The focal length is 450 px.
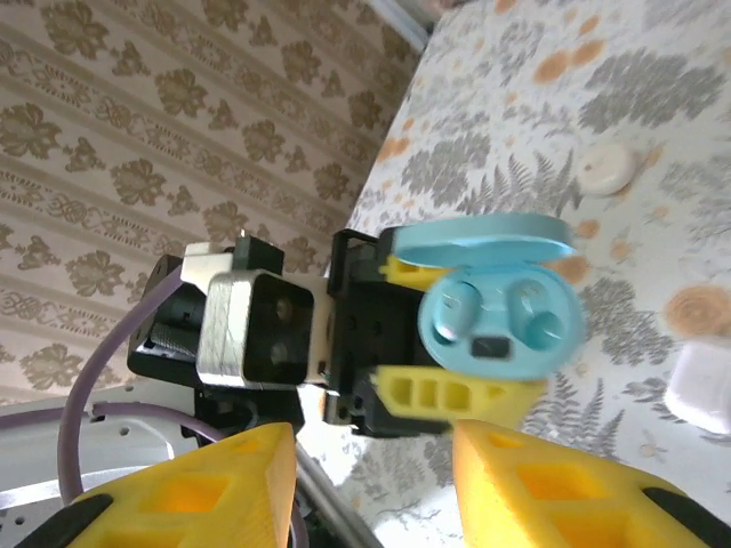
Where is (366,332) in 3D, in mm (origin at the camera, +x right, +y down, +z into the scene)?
(-1, 28, 212)

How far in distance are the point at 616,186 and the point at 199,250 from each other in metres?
0.353

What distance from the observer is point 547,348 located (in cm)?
14.7

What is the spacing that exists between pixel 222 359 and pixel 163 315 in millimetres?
109

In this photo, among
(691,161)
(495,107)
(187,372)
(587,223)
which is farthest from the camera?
(495,107)

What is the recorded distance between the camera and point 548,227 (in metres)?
0.128

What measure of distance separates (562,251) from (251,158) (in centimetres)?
64.0

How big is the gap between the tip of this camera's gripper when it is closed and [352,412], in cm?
11.0

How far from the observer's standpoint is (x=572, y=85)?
47.5 centimetres

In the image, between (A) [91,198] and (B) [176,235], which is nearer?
(A) [91,198]

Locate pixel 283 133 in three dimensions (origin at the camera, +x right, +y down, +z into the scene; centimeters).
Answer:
(-13.8, -22.9, 72.4)

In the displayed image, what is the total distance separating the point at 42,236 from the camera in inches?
22.75

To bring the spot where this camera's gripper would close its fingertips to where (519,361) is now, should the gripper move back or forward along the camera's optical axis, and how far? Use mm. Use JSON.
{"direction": "forward", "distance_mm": 57}

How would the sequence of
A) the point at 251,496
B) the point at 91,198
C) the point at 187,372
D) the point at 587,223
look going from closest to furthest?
the point at 251,496, the point at 187,372, the point at 587,223, the point at 91,198

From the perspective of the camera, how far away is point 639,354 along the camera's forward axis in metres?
0.334

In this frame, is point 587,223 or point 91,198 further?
point 91,198

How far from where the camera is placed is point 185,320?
251mm

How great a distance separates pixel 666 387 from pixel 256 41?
67.9cm

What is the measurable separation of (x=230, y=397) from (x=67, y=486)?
0.122m

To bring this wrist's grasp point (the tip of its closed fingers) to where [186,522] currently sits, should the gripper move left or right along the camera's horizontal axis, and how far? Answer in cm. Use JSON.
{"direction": "left", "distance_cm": 2.5}

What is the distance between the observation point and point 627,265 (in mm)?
364

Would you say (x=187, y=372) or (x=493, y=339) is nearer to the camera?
(x=493, y=339)

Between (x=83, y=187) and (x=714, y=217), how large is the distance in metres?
0.694

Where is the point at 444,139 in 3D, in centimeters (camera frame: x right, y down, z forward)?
(10.4, -18.3, 60.9)

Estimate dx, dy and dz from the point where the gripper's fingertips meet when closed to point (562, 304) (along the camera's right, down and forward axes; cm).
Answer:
(6.3, -2.6, 5.3)

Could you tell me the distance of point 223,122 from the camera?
67.0 centimetres

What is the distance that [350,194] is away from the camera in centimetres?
80.9
